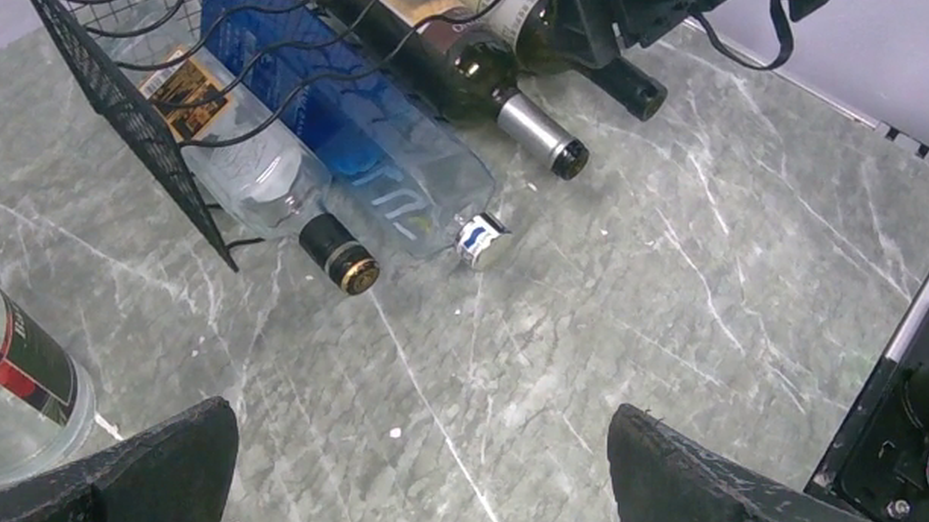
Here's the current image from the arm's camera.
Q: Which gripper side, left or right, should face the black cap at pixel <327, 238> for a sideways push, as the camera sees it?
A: Left
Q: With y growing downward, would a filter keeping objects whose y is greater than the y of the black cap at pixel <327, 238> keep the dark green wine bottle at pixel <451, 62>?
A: No
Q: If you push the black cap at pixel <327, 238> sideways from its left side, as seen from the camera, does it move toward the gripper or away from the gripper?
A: Toward the gripper
